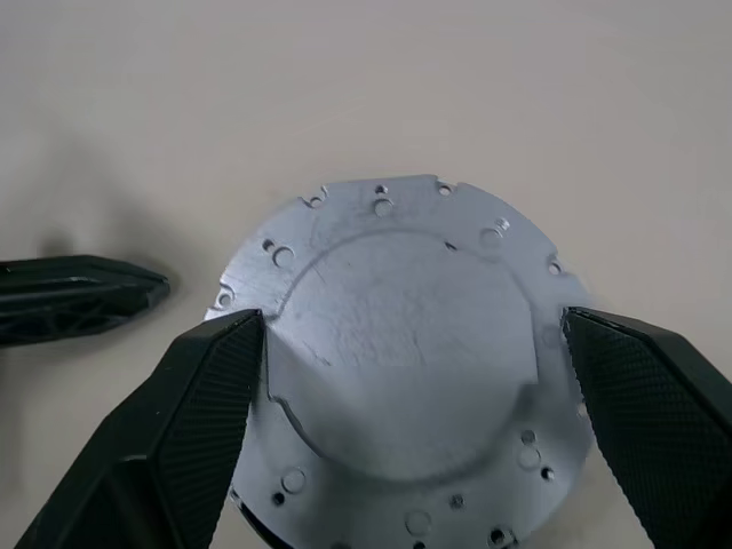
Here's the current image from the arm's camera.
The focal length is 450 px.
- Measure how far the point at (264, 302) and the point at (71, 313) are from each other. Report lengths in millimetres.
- around 80 mm
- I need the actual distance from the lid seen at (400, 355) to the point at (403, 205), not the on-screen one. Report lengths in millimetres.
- around 35 mm
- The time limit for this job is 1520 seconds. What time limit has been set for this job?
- 1520 seconds
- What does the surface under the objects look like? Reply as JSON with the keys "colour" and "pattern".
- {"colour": "beige-grey", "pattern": "plain"}
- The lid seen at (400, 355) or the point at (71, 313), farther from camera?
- the point at (71, 313)
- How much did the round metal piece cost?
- The photo can't show what it cost.
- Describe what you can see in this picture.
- A round, silver-grey metal plate with small holes around its rim lies on a plain pale surface, between two black ridged gripper fingers. A dark, glossy object with a tapered end comes in from the left edge.
